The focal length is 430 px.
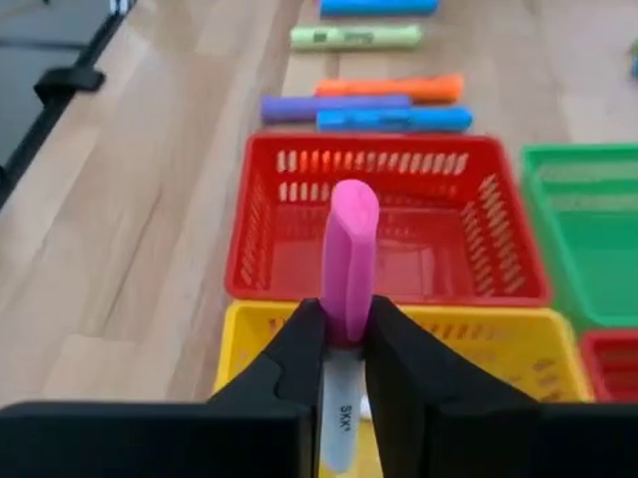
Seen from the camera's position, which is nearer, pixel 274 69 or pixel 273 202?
pixel 273 202

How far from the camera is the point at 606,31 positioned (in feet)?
1.394

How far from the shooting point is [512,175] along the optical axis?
0.245 meters

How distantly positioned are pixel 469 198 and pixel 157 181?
8.59 inches

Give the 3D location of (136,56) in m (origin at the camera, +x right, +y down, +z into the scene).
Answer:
(-0.173, -0.173, 0.401)

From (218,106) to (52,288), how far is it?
19.2 cm

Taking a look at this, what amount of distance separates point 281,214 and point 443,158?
0.359ft

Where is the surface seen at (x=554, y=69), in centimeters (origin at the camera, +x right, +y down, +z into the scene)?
(20.7, -14.9, 39.2)

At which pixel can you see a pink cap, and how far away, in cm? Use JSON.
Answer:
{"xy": [350, 252], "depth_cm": 8.7}

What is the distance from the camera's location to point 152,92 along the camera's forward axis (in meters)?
0.372

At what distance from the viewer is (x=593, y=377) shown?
182 millimetres

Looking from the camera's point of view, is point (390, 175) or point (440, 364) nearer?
point (440, 364)

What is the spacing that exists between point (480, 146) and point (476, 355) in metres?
0.121

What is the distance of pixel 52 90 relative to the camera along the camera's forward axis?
0.371m

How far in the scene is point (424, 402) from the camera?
0.062m

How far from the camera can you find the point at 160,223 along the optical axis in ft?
0.958

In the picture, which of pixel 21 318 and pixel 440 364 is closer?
pixel 440 364

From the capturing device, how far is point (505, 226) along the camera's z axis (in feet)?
0.790
